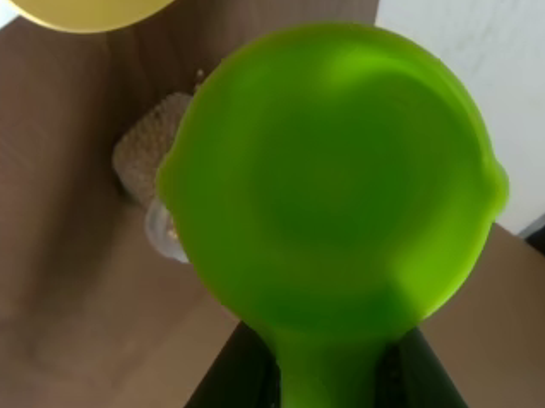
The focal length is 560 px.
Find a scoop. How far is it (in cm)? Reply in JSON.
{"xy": [333, 180], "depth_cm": 7.8}
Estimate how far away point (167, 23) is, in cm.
38.4
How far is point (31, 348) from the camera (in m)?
0.52
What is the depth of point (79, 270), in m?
0.50
